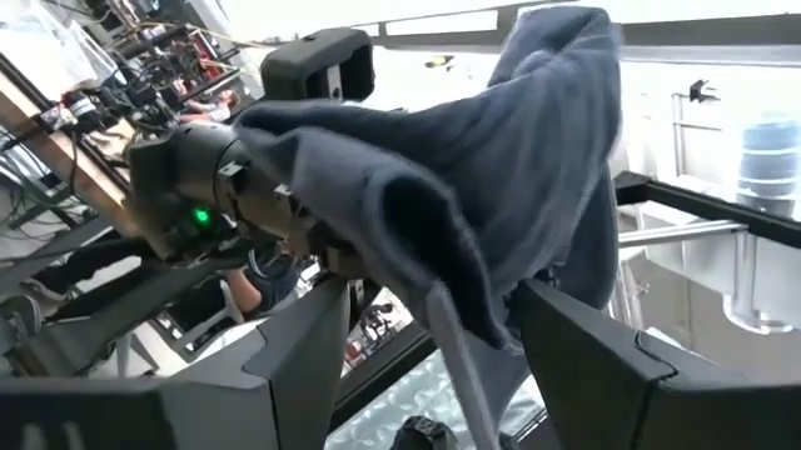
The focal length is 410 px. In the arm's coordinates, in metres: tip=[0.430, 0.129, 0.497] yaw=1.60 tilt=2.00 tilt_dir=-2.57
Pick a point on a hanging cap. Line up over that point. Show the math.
Hanging cap: at (502, 214)
Where the gripper would land: (441, 299)
Error right in the picture ~ -0.006 m, after correcting for the viewing angle (in raw pixels, the point is right of the landing spot)
Error up in the picture ~ 0.000 m
Picture right, in the arm's axes = (cos(yaw), sin(yaw)) = (cos(1.60), sin(1.60)) = (-0.029, 1.000)
Picture up, in the arm's axes = (-sin(yaw), cos(yaw)) = (-1.000, -0.029)
Move = error right * picture right + error up * picture up = -0.006 * (-0.029, 1.000) + 0.000 * (-1.000, -0.029) = (0.000, -0.006) m
Target = tip + move = (0.430, 0.129) + (0.000, -0.006) = (0.430, 0.123) m
Distance to move = sqrt(0.000**2 + (-0.006)**2) = 0.006 m
Lined up already (within 0.02 m)? 0.006 < 0.02, so yes
